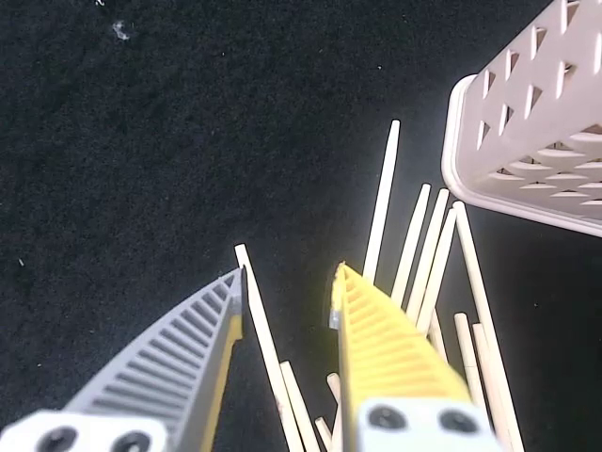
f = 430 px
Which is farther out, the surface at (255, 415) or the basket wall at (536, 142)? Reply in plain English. The surface at (255, 415), by depth.
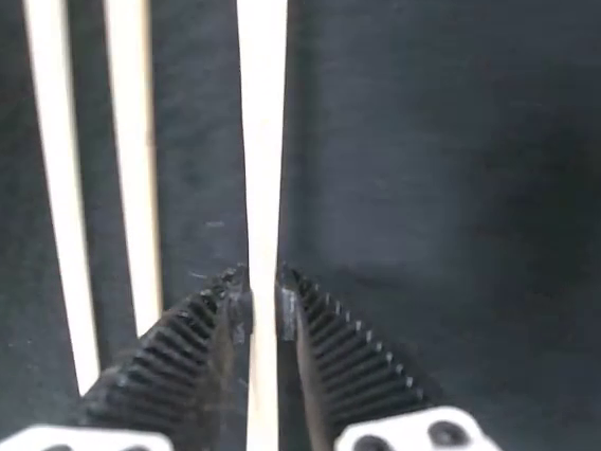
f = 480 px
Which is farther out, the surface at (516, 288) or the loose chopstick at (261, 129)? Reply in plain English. The surface at (516, 288), by depth.
